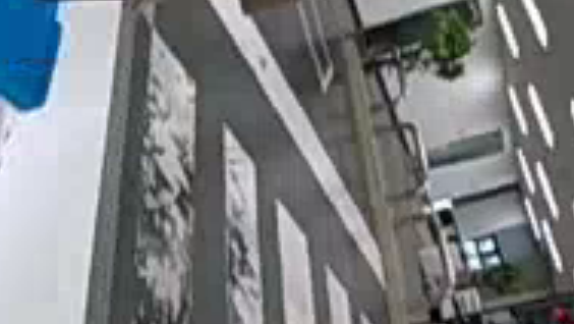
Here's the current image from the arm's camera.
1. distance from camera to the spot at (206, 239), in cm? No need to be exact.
Looks like 295cm.
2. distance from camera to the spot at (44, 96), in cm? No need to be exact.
Looks like 56cm.
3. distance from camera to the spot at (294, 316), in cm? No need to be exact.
Looks like 380cm.
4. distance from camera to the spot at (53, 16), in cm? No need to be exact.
Looks like 63cm.
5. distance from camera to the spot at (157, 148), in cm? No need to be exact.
Looks like 275cm.
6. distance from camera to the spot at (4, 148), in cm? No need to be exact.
Looks like 62cm.
